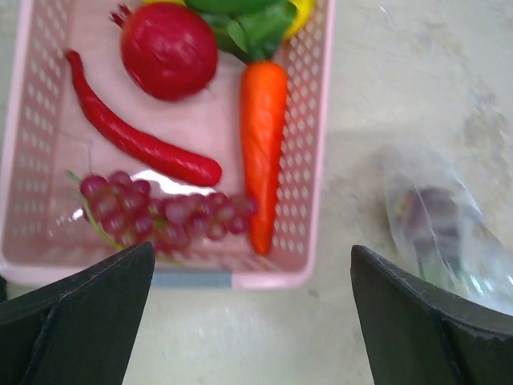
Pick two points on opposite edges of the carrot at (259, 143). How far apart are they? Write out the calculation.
Actual size ≈ 16.4 cm
Opposite edges: (252, 245), (266, 61)
Size in the image = √((266 − 252)² + (245 − 61)²) = 185 px
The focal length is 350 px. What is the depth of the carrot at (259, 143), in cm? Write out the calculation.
Depth = focal length × actual size ÷ size in the image = 350 × 16.4 ÷ 185 = 31.0 cm
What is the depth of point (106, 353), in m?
0.104
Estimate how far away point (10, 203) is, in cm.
20.5
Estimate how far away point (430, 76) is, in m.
0.426
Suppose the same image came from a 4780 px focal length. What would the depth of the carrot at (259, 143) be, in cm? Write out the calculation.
Depth = focal length × actual size ÷ size in the image = 4780 × 16.4 ÷ 185 = 423.7 cm
